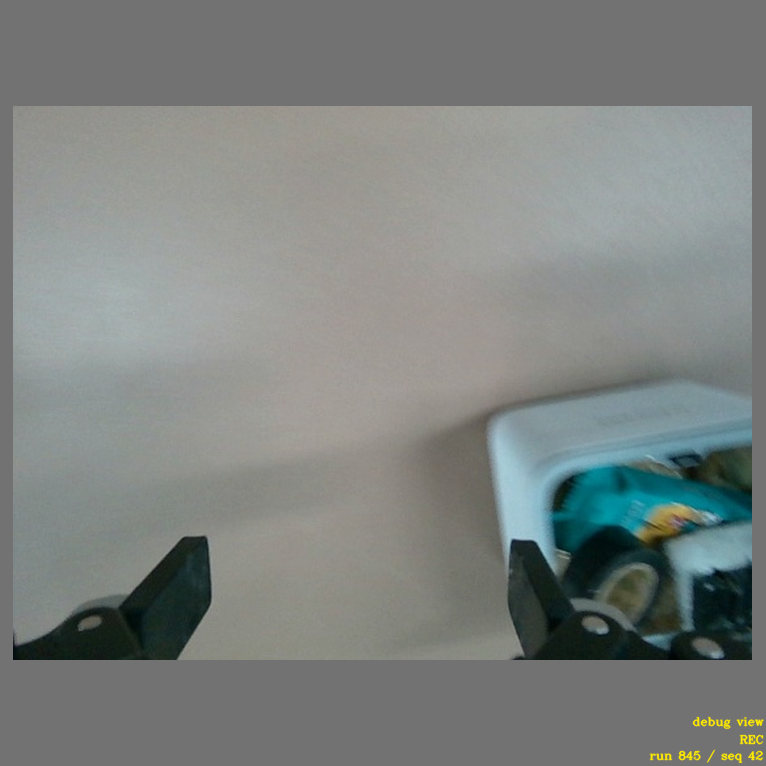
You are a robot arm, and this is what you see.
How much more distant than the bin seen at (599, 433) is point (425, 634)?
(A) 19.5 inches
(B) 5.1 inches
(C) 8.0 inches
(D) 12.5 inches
(B)
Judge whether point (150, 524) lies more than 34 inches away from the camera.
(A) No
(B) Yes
(A)
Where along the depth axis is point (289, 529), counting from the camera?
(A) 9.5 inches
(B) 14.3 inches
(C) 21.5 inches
(B)
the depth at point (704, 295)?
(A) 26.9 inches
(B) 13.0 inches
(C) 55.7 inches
(B)
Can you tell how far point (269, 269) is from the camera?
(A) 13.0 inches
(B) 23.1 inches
(A)
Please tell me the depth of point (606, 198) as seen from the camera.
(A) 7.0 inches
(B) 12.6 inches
(B)
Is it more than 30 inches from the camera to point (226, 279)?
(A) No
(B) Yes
(A)
